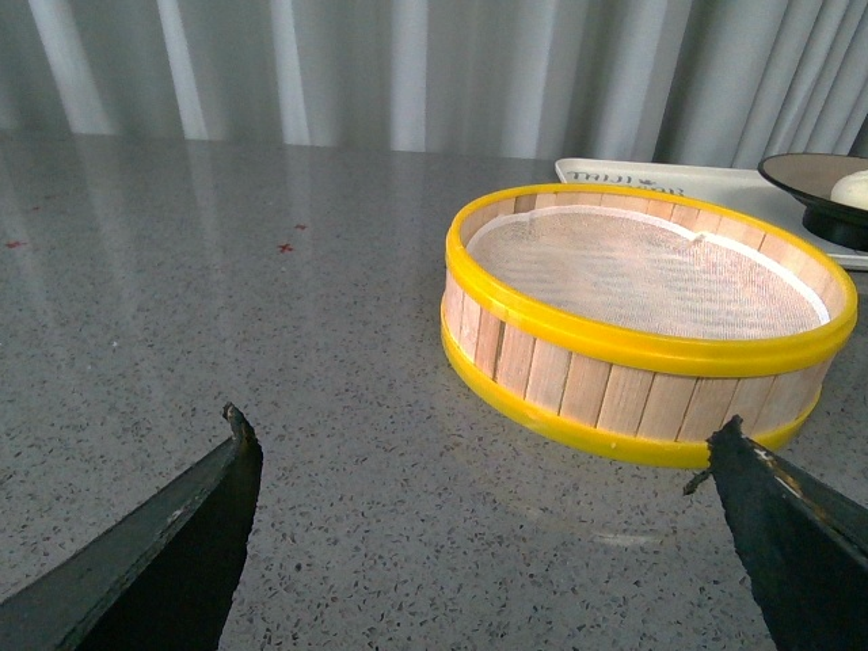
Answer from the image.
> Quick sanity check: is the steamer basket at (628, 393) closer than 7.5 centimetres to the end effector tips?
no
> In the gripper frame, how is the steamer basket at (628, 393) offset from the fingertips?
7.7 centimetres right; 7.2 centimetres down; 11.4 centimetres forward
